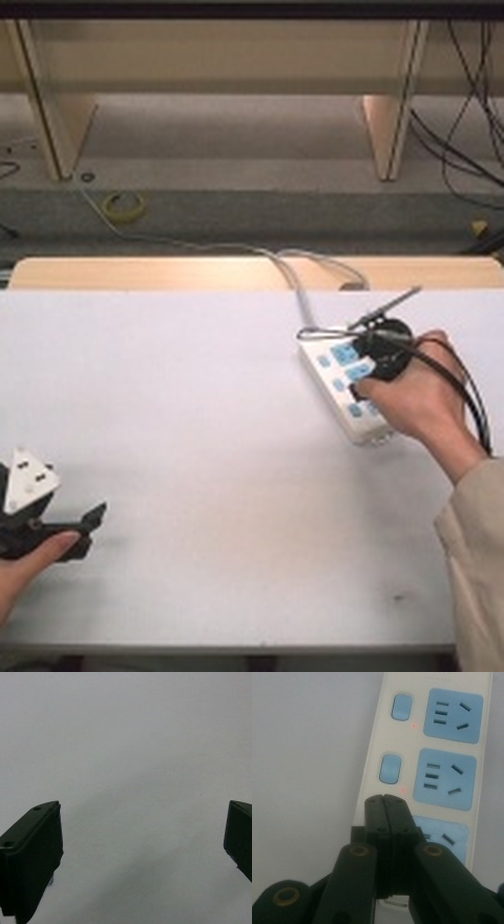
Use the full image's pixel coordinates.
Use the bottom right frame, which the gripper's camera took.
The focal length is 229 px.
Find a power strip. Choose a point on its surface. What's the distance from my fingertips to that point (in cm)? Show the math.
Where the fingertips would meet: pixel (380, 811), depth ≈ 11.2 cm
Power strip: pixel (449, 771), depth ≈ 13.9 cm
Ahead = object depth − fingertip depth = 13.9 − 11.2 = 2.7 cm
Right of the fingertips ≈ 4.4 cm
Down from the fingertips ≈ -2.3 cm
Straight-line distance = √(ahead² + right² + down²) = √(2.7² + 4.4² + (-2.3)²) = 5.7 cm
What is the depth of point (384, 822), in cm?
8.6
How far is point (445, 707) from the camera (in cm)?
14.7
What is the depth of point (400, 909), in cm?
14.6
